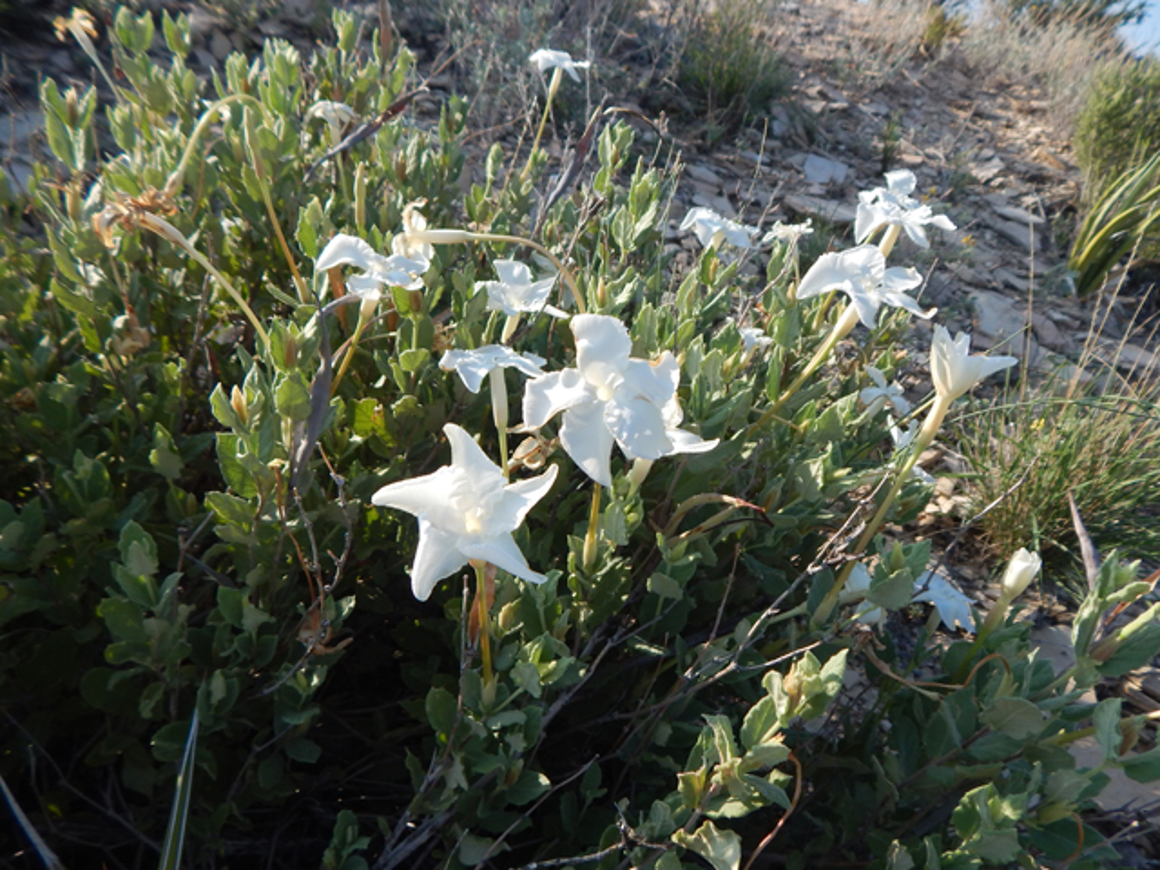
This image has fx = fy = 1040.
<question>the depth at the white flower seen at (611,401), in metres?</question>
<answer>0.385 metres.</answer>
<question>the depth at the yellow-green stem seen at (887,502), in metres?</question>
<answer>0.448 metres.</answer>
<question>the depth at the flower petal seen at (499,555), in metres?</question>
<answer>0.356 metres.</answer>
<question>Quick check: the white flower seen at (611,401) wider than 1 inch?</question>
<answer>Yes.</answer>
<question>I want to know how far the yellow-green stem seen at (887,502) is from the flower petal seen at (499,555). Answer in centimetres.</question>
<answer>18.4 centimetres.</answer>
